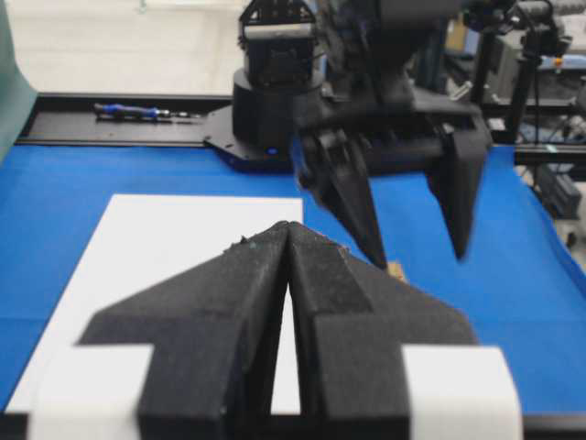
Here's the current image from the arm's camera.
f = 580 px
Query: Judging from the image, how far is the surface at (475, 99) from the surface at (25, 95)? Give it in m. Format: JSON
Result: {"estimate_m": 0.703}
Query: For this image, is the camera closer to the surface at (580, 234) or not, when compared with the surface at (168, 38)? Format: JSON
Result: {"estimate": true}
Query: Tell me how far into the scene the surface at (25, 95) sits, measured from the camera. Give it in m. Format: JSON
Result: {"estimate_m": 0.885}
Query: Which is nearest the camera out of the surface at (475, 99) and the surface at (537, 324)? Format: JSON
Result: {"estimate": "surface at (537, 324)"}
